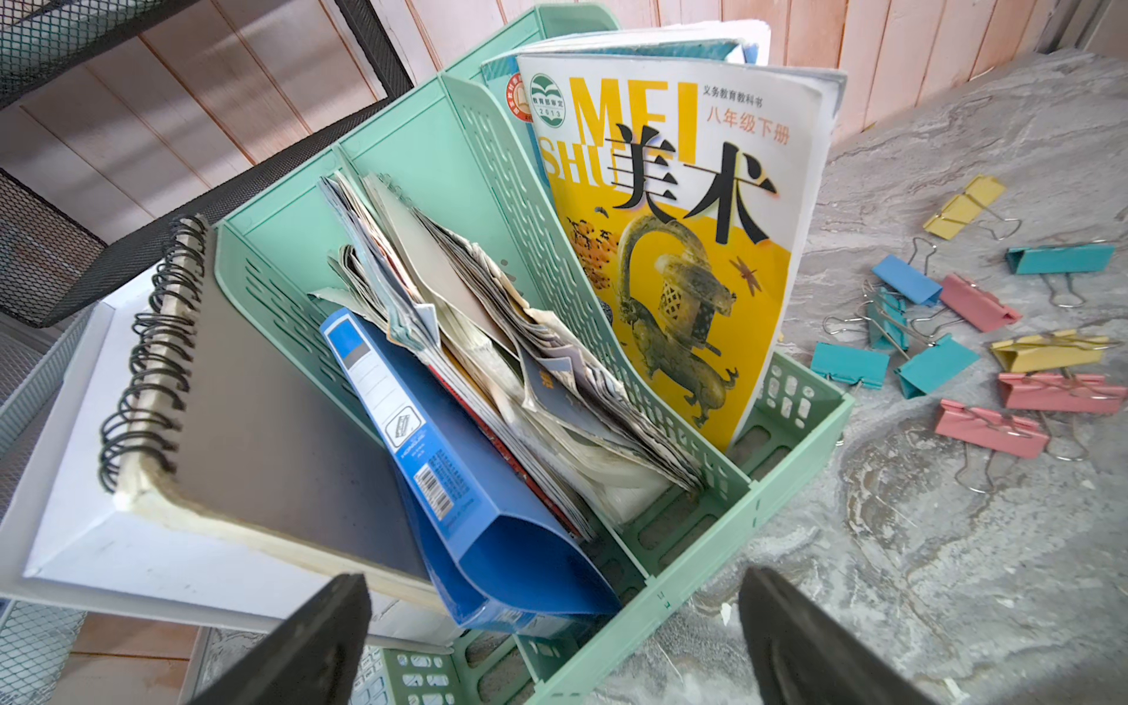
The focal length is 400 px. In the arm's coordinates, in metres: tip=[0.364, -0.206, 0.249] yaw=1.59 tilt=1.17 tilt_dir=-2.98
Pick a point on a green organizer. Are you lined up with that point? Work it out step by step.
Green organizer: pixel (440, 140)
Spot straight below the gripper: (665, 656)
Gap right in the image ≈ -0.080 m
Gap up in the image ≈ 0.262 m
Image right, in the arm's axes = (cos(yaw), sin(yaw)) = (cos(1.59), sin(1.59)) = (-0.019, 1.000)
Image up, in the arm's axes = (-sin(yaw), cos(yaw)) = (-1.000, -0.019)
Move = gap right × image right + gap up × image up = -0.080 × (-0.019, 1.000) + 0.262 × (-1.000, -0.019) = (-0.260, -0.085) m
Goal = tip + move = (0.364, -0.206) + (-0.260, -0.085) = (0.104, -0.291) m
Distance to move = √((-0.260)² + (-0.085)²) = 0.274 m
Lined up (within 0.02 m)? 0.274 ≥ 0.02, so no
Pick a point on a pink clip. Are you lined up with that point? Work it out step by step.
Pink clip: pixel (977, 304)
Spot straight below the gripper: (665, 656)
Gap right in the image ≈ 0.285 m
Gap up in the image ≈ 0.210 m
Image right, in the arm's axes = (cos(yaw), sin(yaw)) = (cos(1.59), sin(1.59)) = (-0.019, 1.000)
Image up, in the arm's axes = (-sin(yaw), cos(yaw)) = (-1.000, -0.019)
Move = gap right × image right + gap up × image up = 0.285 × (-0.019, 1.000) + 0.210 × (-1.000, -0.019) = (-0.215, 0.281) m
Goal = tip + move = (0.364, -0.206) + (-0.215, 0.281) = (0.149, 0.075) m
Distance to move = √((-0.215)² + 0.281²) = 0.354 m
Lined up (within 0.02 m)? 0.354 ≥ 0.02, so no
